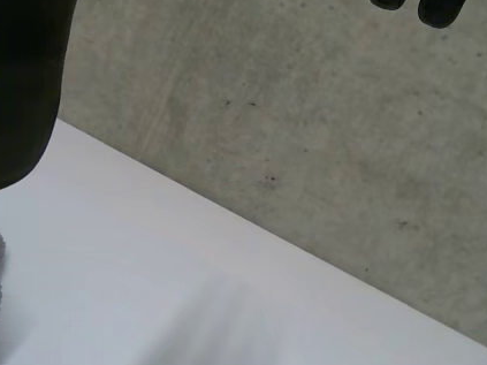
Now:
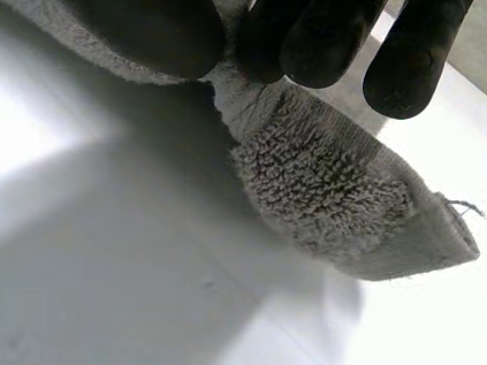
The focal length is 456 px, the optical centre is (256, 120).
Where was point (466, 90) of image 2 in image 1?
[343, 288]
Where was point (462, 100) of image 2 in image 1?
[341, 307]
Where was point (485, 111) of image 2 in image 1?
[363, 306]
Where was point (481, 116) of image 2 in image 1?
[361, 319]
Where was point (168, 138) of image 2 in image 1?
out of view
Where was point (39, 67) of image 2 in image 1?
out of view
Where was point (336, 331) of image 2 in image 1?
out of view
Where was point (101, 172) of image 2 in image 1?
out of view
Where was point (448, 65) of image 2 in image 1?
[322, 262]
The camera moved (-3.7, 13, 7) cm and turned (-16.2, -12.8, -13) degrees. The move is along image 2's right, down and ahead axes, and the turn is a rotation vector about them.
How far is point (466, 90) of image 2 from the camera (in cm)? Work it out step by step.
In image 1: (343, 288)
Lens distortion: small
With the camera's turn undone = (343, 288) rotated by (16.2, 12.8, 13) degrees = (418, 185)
Disparity in y = 185 - 90 = 95 px
Pixels from centre = 185 - 120 = 65 px
Depth = (focal length × move down - pixels from centre × move ahead) / disparity = (456 × 13 - 65 × 7) / 95 = (5928 - 455) / 95 = 5473 / 95 = 57.6 cm
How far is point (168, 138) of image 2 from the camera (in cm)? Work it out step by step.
In image 1: out of view, so can't triangulate
Depth by eye ≈ 20.3 cm
